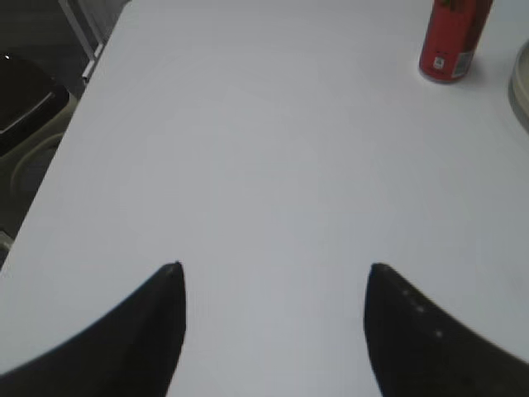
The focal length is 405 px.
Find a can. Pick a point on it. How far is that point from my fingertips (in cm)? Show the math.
Where the fingertips would meet: at (272, 291), depth: about 12.0 cm
Can: at (453, 40), depth: about 42.3 cm
Ahead = object depth - fingertip depth = 42.3 - 12.0 = 30.3 cm
Right of the fingertips: about 19.3 cm
Down from the fingertips: about -18.1 cm
Total distance = sqrt(ahead^2 + right^2 + down^2) = sqrt(30.3^2 + 19.3^2 + (-18.1)^2) = 40.2 cm
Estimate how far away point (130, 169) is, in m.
0.430
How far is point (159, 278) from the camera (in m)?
0.105
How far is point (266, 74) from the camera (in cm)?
49.9
